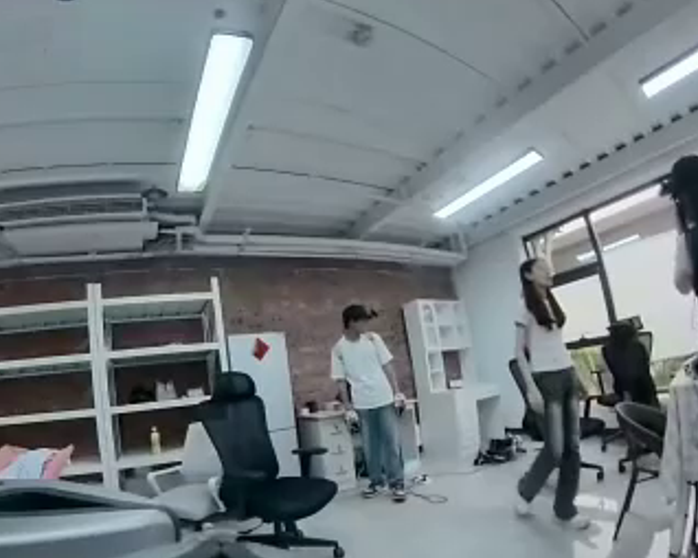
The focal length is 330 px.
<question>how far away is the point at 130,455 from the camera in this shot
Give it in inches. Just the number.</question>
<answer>69.0</answer>
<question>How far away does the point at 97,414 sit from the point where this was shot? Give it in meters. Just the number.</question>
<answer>1.564</answer>
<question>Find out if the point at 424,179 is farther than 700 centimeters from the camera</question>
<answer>Nope.</answer>
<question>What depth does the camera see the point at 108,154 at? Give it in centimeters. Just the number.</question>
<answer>192.8</answer>
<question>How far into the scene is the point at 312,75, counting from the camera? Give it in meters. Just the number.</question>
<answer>1.983</answer>
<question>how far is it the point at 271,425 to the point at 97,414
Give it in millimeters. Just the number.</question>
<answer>1253</answer>
